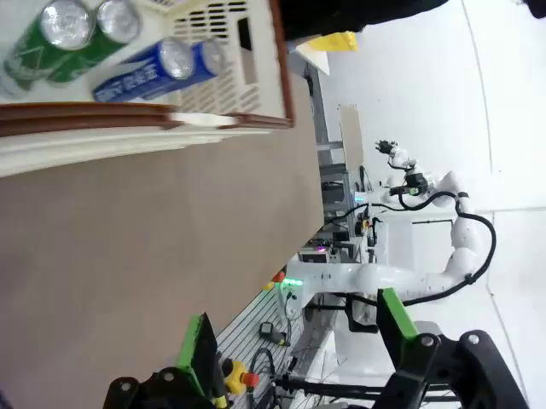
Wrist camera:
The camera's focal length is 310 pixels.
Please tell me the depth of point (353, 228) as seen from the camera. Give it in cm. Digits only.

287.7

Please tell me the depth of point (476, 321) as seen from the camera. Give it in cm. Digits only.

327.0

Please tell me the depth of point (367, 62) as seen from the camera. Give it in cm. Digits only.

431.8

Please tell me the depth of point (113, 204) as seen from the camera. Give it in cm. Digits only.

36.0

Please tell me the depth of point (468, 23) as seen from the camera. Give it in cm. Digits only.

341.5

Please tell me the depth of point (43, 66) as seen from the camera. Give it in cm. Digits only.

18.4

